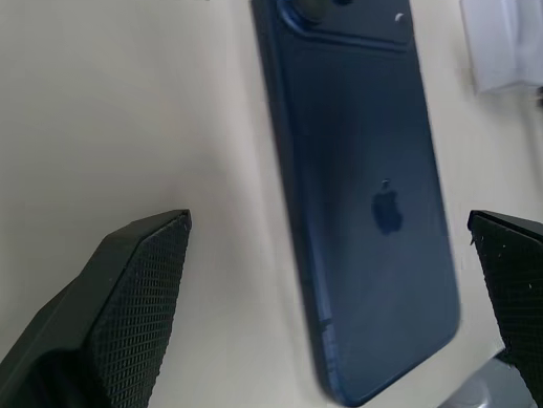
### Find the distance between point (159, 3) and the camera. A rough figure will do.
Around 4 inches.

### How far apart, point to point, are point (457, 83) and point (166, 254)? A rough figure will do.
Straight line: 7 inches.

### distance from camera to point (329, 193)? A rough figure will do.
Depth: 5 inches.

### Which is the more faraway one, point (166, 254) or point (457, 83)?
My answer is point (457, 83).

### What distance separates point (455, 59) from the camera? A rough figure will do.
The camera is 8 inches from point (455, 59).

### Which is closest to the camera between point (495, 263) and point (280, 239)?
Looks like point (495, 263).

